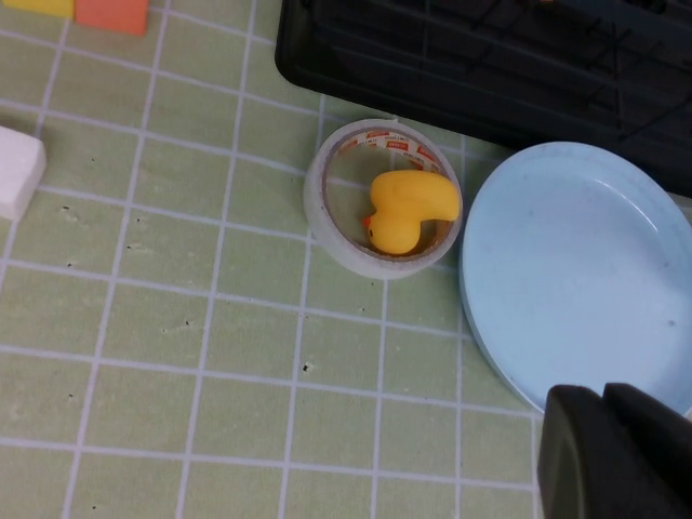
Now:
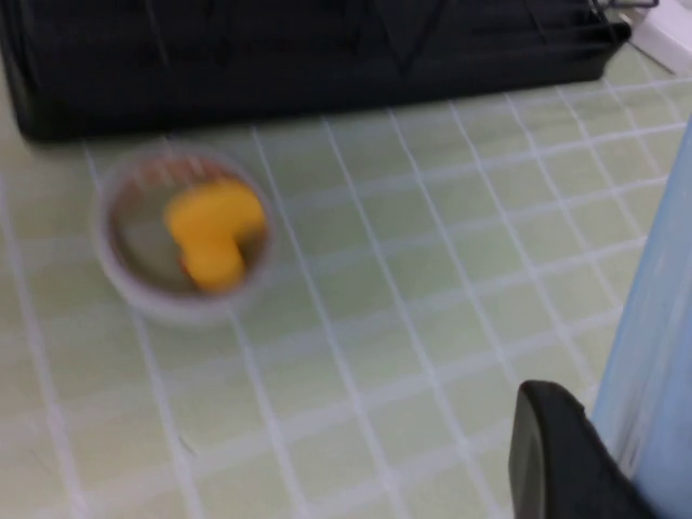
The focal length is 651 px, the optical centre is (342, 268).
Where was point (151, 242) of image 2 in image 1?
[348, 200]
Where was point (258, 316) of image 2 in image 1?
[412, 302]
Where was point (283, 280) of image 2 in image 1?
[444, 280]
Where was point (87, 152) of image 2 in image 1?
[323, 102]
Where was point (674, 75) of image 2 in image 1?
out of view
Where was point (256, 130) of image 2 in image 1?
[467, 139]
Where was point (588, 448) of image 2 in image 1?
on the gripper
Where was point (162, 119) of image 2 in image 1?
[397, 98]
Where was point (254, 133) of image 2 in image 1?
[464, 141]
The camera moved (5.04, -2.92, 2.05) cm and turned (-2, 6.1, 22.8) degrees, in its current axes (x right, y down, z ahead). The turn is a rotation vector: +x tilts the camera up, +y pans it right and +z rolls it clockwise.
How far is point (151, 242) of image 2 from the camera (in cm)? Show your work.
Match in image 1: (348, 200)
Lens distortion: small
Corrected for the turn = (348, 200) rotated by (2, -6.1, -22.8) degrees = (248, 194)
Disparity in x = 248 - 151 = 97 px
Pixels from centre = 248 - 342 = -94 px
Depth = (focal length · move right - pixels from centre · move ahead) / disparity = (651 · 5.04 - (-94) · 2.05) / 97 = (3281.04 - (-192.7)) / 97 = 3473.74 / 97 = 35.8 cm
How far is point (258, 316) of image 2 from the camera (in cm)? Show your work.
Match in image 1: (412, 302)
Lens distortion: small
Corrected for the turn = (412, 302) rotated by (2, -6.1, -22.8) degrees = (347, 264)
Disparity in x = 347 - 258 = 89 px
Pixels from centre = 347 - 342 = 5 px
Depth = (focal length · move right - pixels from centre · move ahead) / disparity = (651 · 5.04 - 5 · 2.05) / 89 = (3281.04 - 10.25) / 89 = 3270.79 / 89 = 36.8 cm
